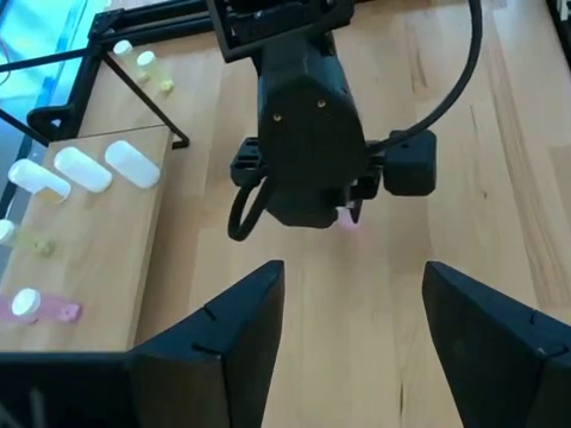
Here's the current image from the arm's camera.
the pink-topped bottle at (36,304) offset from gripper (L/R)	29.0 centimeters left.
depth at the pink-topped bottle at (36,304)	37.6 centimeters.
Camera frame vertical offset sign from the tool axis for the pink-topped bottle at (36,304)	Down.
